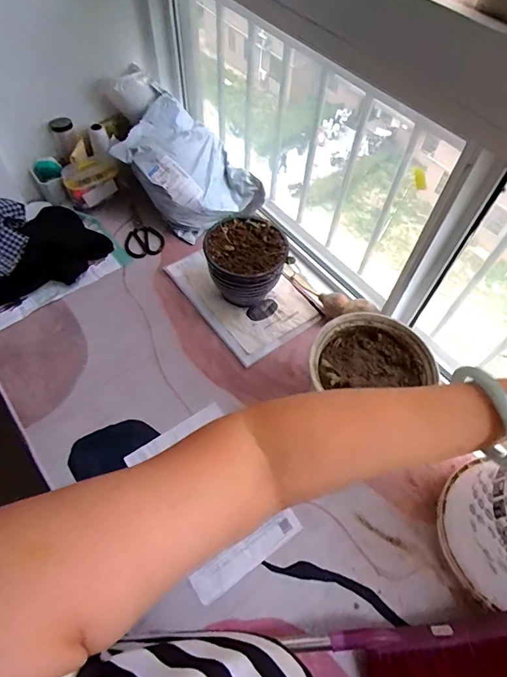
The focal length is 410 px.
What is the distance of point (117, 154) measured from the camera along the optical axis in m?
1.00

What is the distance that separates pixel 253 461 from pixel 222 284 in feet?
2.10

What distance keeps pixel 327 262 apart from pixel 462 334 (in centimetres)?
37.3

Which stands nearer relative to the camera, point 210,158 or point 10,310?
point 10,310

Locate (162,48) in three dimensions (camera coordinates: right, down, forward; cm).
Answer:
(-23.4, -74.8, 105.3)

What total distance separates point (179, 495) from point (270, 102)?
41.98 inches

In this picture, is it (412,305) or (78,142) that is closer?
(412,305)

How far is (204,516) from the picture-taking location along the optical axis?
254 millimetres

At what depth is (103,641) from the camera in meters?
0.21

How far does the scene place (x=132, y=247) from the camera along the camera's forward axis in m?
1.06

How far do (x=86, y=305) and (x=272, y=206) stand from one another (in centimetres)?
54.4

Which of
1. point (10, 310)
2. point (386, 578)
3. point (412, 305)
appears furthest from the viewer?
point (10, 310)

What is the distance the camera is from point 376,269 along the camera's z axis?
3.384 ft

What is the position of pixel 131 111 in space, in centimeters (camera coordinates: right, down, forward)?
(-32.2, -60.3, 108.5)

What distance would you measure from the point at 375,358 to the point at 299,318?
0.857ft

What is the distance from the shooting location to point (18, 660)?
163mm

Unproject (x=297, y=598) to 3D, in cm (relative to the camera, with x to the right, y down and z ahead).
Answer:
(7.4, 43.9, 70.1)

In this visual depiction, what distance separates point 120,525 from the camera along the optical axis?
0.22 m

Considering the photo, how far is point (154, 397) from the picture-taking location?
863 mm

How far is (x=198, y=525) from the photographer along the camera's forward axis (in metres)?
0.25

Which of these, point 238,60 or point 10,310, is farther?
point 238,60

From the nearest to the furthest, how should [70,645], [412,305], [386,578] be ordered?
[70,645] < [386,578] < [412,305]

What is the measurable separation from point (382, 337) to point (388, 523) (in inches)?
13.36
